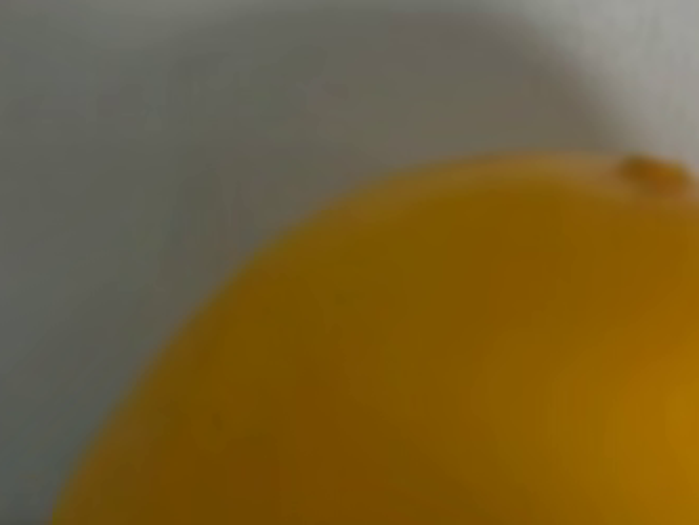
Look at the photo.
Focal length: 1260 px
In this image, the depth of the surface at (99,108) is roughly 12.3 centimetres.
The Euclidean distance from the surface at (189,93) to the surface at (99,108) measures 0.9 centimetres.
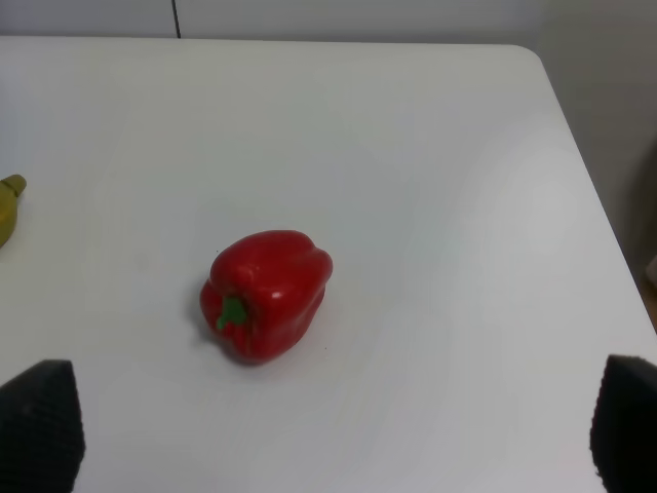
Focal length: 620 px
In this image, the depth of the surface at (201,83) is roughly 63.5 centimetres.
The Euclidean distance from the surface at (201,83) to the surface at (345,49) measures 16.2 centimetres.
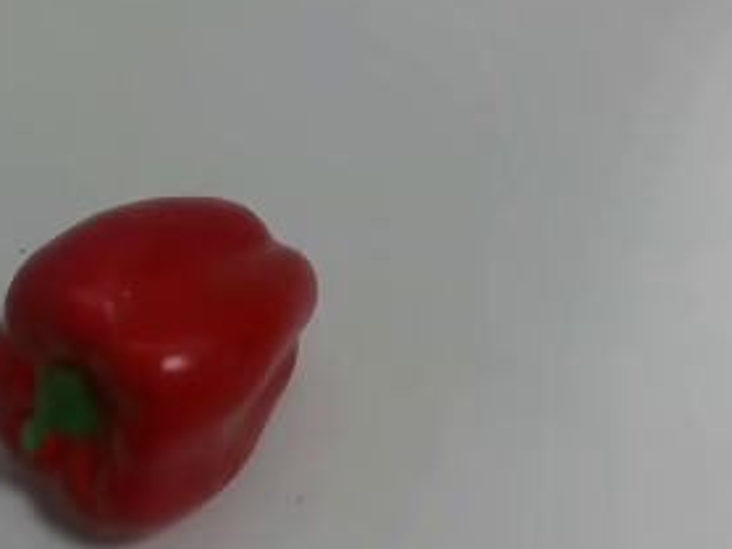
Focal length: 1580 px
In this image, the depth of the surface at (158,266) is roughly 39.4 centimetres.
The Euclidean distance from the surface at (158,266) to the surface at (108,190) measures 11.3 centimetres.
